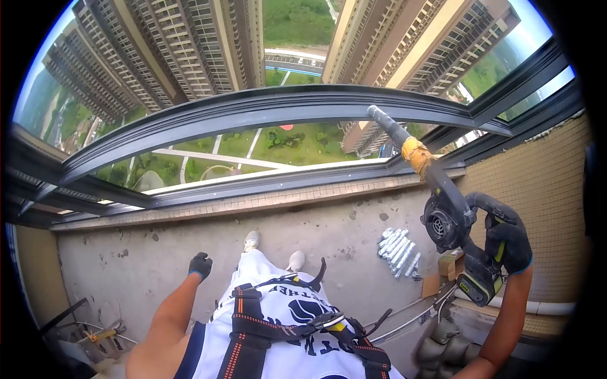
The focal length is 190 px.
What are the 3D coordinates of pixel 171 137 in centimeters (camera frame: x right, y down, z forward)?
(-38.4, -15.9, 46.6)

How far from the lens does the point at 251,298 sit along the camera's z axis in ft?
0.989

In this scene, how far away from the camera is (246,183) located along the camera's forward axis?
1228mm

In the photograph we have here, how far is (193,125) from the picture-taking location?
1.488ft

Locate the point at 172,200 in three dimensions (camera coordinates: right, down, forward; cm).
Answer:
(-91.9, 6.3, 117.6)

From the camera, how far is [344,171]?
132.2cm

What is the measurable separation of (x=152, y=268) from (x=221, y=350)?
1716 mm

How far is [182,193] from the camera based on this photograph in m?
1.144

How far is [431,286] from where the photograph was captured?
1.362 metres

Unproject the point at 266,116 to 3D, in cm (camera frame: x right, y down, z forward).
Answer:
(-8.7, -18.7, 45.5)

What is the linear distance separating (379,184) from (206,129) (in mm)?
1265

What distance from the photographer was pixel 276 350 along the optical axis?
17.5 cm

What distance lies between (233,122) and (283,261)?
4.038 feet

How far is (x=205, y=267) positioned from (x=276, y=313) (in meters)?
0.435

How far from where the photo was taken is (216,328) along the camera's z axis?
18.5 cm

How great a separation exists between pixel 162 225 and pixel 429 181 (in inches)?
71.20

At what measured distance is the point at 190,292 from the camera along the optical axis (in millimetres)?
446

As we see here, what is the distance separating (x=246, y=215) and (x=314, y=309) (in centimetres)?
120.3
